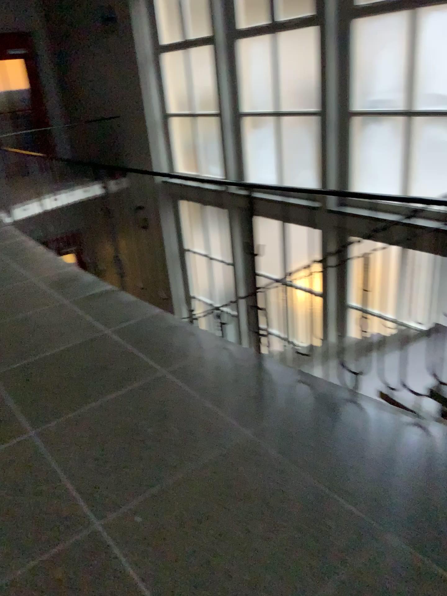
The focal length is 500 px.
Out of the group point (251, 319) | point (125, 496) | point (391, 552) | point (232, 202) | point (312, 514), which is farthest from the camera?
point (251, 319)

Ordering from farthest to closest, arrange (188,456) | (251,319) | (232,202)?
(251,319), (232,202), (188,456)

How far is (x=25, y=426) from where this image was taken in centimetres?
221

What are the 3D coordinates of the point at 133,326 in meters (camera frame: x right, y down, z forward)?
(-0.56, 0.21, 3.08)

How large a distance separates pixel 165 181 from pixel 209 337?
3.02 feet

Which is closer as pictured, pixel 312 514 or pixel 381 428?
pixel 312 514

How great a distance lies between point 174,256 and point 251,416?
1131 millimetres

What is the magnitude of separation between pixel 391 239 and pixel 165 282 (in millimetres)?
1553

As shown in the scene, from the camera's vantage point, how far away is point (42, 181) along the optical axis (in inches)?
165

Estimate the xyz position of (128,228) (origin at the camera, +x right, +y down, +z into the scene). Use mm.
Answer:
(-638, -428, 3354)

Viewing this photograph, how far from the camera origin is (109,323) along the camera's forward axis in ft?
10.3

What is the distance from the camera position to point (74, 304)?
3.44 metres

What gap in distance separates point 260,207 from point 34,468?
1493 millimetres

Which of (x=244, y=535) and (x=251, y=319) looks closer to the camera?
(x=244, y=535)

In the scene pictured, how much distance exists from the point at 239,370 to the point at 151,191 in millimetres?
1209

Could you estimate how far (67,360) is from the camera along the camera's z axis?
8.99 ft

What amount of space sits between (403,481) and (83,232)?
320 centimetres

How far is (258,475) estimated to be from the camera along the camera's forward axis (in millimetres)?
1839

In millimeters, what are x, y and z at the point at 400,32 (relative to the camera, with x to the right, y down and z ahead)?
(1479, -2151, 4125)

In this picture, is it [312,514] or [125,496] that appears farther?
[125,496]

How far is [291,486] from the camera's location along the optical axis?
177 cm

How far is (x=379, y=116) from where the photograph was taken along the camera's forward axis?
445 cm

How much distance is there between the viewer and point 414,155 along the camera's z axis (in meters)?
4.37
